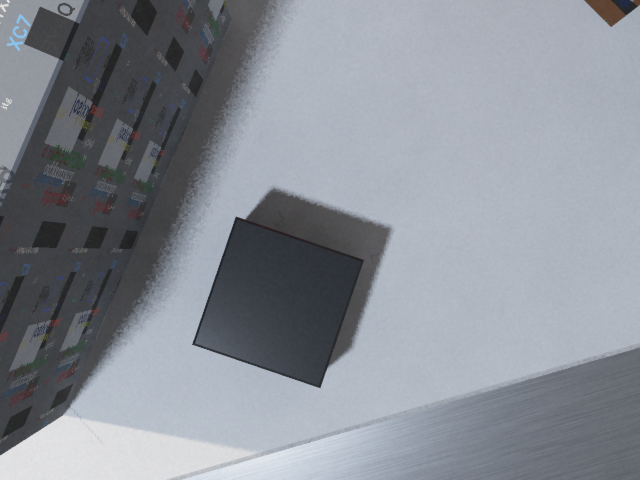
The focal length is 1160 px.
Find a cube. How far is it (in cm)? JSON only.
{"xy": [278, 302], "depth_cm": 38.5}
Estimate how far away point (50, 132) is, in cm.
25.0
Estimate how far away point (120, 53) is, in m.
0.282
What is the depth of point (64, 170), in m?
0.276
